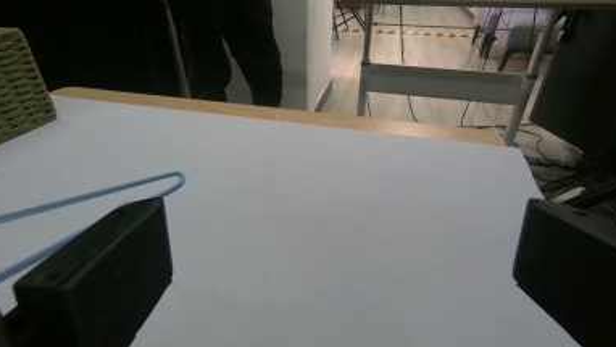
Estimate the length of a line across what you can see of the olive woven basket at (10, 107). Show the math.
True size ≈ 13.3 cm
Opposite edges: (11, 29), (11, 137)
Apparent size = 137 − 29 = 108 px
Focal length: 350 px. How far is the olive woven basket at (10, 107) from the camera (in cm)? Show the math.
Depth = focal length × true size ÷ apparent size = 350 × 13.3 ÷ 108 = 43.1 cm
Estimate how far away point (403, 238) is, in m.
0.30
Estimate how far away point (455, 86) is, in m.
1.70
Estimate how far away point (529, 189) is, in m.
0.36
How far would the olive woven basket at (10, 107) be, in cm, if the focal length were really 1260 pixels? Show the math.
Depth = focal length × true size ÷ apparent size = 1260 × 13.3 ÷ 108 = 155.2 cm
